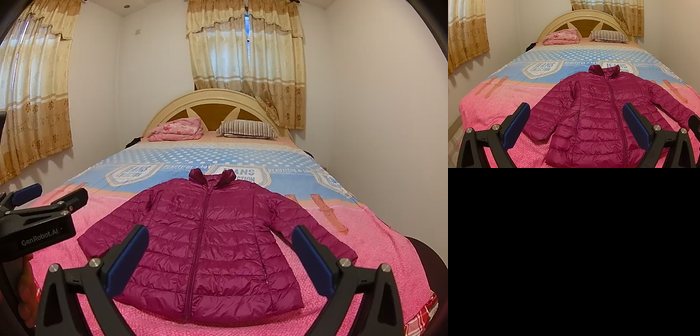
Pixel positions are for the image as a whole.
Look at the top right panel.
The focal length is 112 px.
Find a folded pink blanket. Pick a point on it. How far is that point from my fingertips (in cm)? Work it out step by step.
Where the fingertips would meet: pixel (575, 100), depth ~ 13.1 cm
Folded pink blanket: pixel (562, 37), depth ~ 155.1 cm
Forward = object depth - fingertip depth = 155.1 - 13.1 = 142.0 cm
Right of the fingertips ~ -18.9 cm
Down from the fingertips ~ -52.3 cm
Total distance = sqrt(forward**2 + right**2 + down**2) = sqrt(142.0**2 + (-18.9)**2 + (-52.3)**2) = 152.5 cm
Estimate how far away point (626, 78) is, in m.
0.57
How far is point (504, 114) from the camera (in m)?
0.38
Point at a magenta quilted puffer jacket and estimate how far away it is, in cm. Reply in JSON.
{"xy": [593, 115], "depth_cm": 36.0}
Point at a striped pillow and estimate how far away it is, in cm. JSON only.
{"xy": [611, 36], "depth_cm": 157.6}
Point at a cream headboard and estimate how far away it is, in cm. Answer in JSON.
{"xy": [585, 14], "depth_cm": 173.5}
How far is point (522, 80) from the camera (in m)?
0.65
